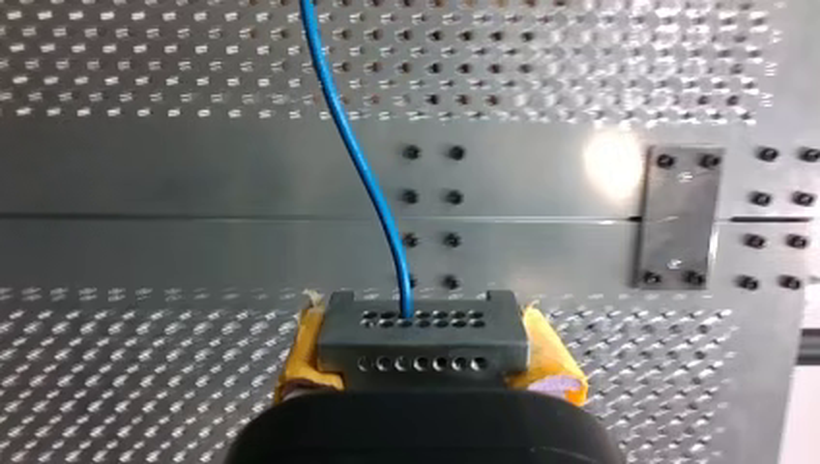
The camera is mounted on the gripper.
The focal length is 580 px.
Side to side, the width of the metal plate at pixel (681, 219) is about 4.9 cm.
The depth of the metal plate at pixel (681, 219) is 40.0 cm.
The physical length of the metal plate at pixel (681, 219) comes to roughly 9.7 cm.
